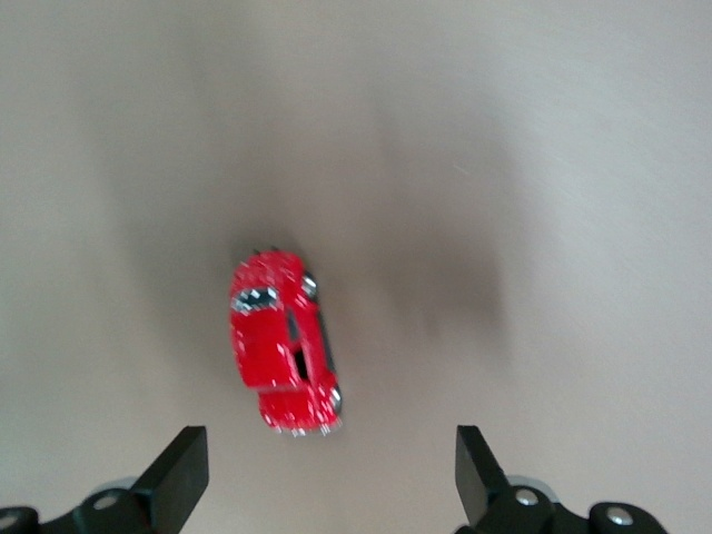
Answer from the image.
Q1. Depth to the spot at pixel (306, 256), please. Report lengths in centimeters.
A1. About 23.1 cm.

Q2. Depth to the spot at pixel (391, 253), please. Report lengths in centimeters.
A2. About 22.0 cm.

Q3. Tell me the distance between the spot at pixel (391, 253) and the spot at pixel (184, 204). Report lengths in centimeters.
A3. About 11.6 cm.

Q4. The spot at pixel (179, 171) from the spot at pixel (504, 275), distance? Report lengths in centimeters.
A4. About 17.8 cm.

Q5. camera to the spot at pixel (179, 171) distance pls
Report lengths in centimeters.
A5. About 23.0 cm.

